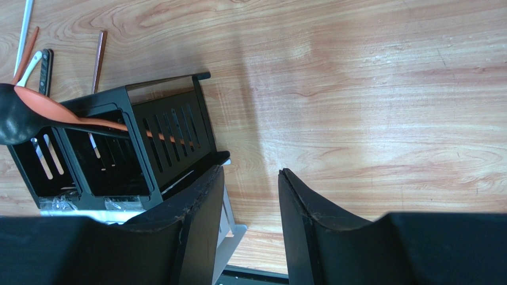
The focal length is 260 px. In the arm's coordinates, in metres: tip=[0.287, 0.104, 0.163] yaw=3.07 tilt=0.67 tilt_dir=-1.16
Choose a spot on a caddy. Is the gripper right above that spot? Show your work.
Caddy: at (167, 131)
Going straight down, the gripper lands at: (297, 118)
Offset right in the image ≈ -0.107 m
Offset up in the image ≈ -0.001 m
Image right, in the arm's axes = (cos(yaw), sin(yaw)) = (cos(3.07), sin(3.07)) = (-0.997, 0.072)
Image up, in the arm's axes = (-sin(yaw), cos(yaw)) = (-0.072, -0.997)
Move = offset right × image right + offset up × image up = -0.107 × (-0.997, 0.072) + (-0.001) × (-0.072, -0.997) = (0.107, -0.007) m
Goal = tip + move = (0.287, 0.104) + (0.107, -0.007) = (0.394, 0.097) m
Length of the move = √(0.107² + (-0.007)²) = 0.107 m
Lined up (within 0.02 m)? 0.107 ≥ 0.02, so no
